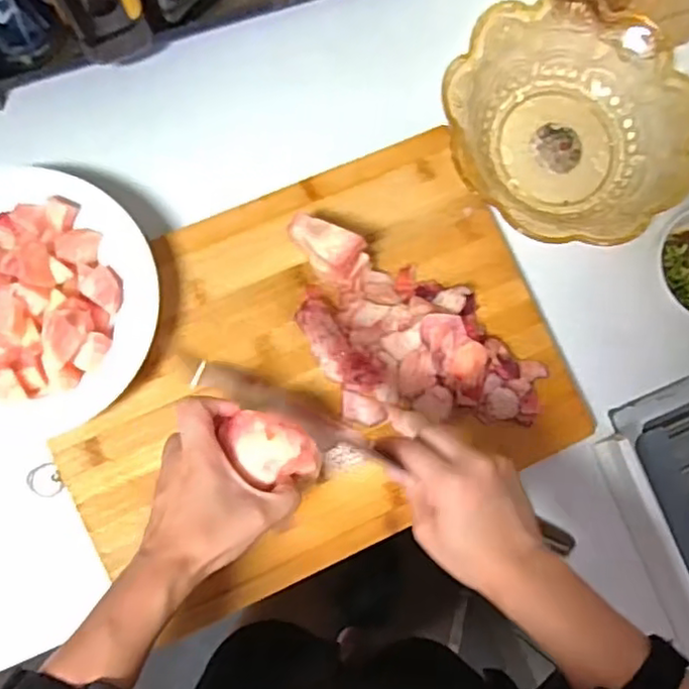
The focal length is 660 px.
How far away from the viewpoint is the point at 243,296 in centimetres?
57.5

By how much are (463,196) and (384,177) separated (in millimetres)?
70

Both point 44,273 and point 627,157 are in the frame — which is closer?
point 44,273

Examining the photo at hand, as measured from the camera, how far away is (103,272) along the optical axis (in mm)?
545

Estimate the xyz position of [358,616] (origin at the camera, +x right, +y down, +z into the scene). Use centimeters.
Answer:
(2.7, 51.7, 119.1)

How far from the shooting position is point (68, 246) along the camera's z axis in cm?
54.6

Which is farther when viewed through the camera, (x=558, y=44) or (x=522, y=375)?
(x=558, y=44)

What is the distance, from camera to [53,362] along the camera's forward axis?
0.517 metres

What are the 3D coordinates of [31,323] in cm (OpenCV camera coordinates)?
(-22.8, -1.1, 52.7)

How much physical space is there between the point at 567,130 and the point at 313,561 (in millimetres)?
454

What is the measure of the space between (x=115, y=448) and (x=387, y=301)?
25.0 centimetres

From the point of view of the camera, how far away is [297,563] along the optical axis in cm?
52.2

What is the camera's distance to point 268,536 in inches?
20.73

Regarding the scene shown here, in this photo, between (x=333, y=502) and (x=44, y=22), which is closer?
(x=333, y=502)

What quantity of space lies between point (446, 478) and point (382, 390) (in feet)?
0.598

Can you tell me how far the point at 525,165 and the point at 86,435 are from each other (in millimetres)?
447

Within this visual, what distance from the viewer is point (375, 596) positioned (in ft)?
3.951

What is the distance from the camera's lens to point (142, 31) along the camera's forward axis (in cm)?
61.5

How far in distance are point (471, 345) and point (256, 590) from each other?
26.4 centimetres

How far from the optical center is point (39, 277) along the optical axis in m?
0.534

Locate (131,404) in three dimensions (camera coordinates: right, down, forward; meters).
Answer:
(-0.169, 0.052, 0.554)
